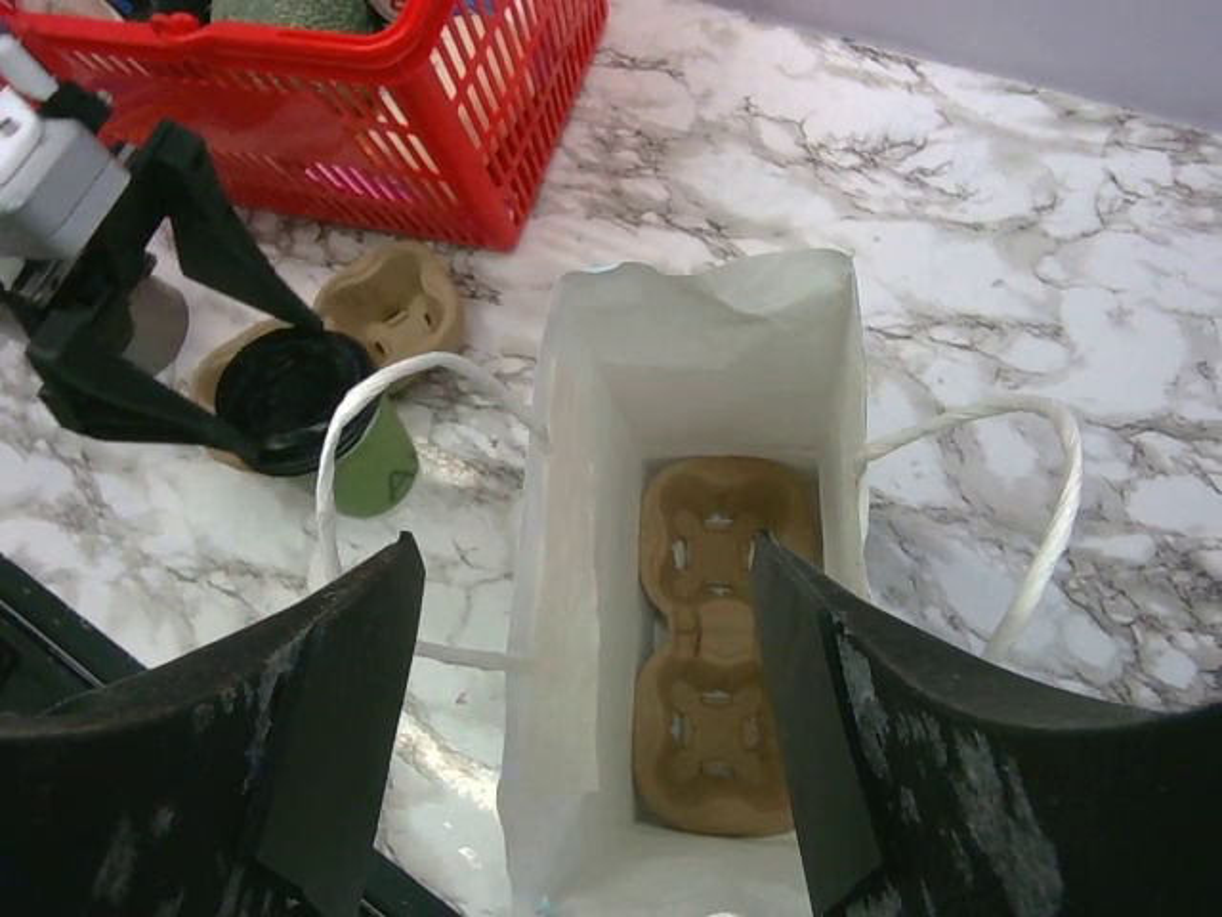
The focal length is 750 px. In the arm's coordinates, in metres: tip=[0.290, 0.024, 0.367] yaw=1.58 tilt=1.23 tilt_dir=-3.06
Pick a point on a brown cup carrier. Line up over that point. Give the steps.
Brown cup carrier: pixel (707, 753)
Going straight down, the gripper lands at: (711, 677)
Offset right in the picture ≈ -0.006 m
Offset up in the picture ≈ -0.043 m
Picture right, in the arm's axes = (cos(yaw), sin(yaw)) = (cos(1.58), sin(1.58)) = (-0.009, 1.000)
Picture up, in the arm's axes = (-sin(yaw), cos(yaw)) = (-1.000, -0.009)
Move = offset right × picture right + offset up × picture up = -0.006 × (-0.009, 1.000) + (-0.043) × (-1.000, -0.009) = (0.043, -0.006) m
Target = tip + move = (0.290, 0.024) + (0.043, -0.006) = (0.333, 0.018) m
Distance to move = √(0.043² + (-0.006)²) = 0.043 m
Lined up to begin with (within 0.02 m)? 0.043 ≥ 0.02, so no
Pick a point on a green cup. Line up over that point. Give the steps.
Green cup: pixel (281, 386)
Going straight down, the gripper lands at: (711, 677)
Offset right in the picture ≈ -0.210 m
Offset up in the picture ≈ 0.143 m
Picture right, in the arm's axes = (cos(yaw), sin(yaw)) = (cos(1.58), sin(1.58)) = (-0.009, 1.000)
Picture up, in the arm's axes = (-sin(yaw), cos(yaw)) = (-1.000, -0.009)
Move = offset right × picture right + offset up × picture up = -0.210 × (-0.009, 1.000) + 0.143 × (-1.000, -0.009) = (-0.141, -0.211) m
Target = tip + move = (0.290, 0.024) + (-0.141, -0.211) = (0.149, -0.187) m
Distance to move = √((-0.141)² + (-0.211)²) = 0.254 m
Lined up to begin with (within 0.02 m)? 0.254 ≥ 0.02, so no
